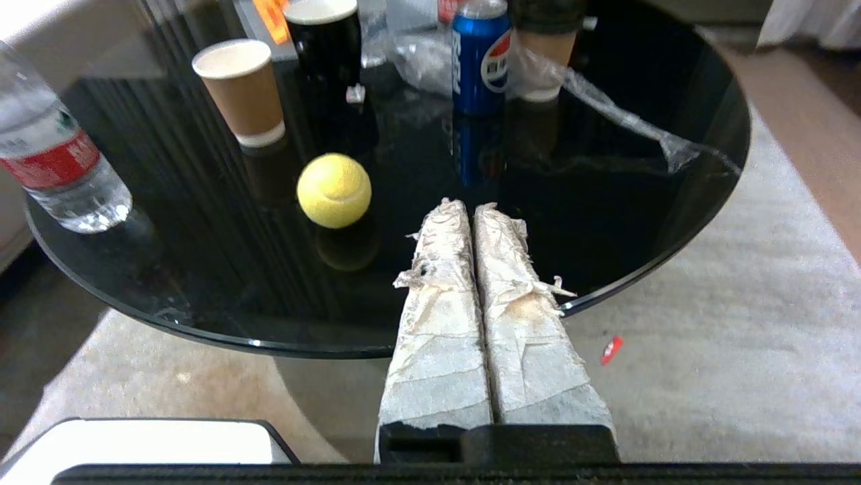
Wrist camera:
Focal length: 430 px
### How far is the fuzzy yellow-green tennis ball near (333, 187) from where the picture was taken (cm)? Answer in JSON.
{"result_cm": 37.1}

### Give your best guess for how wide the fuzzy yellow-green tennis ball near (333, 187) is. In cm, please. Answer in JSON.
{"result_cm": 6.4}

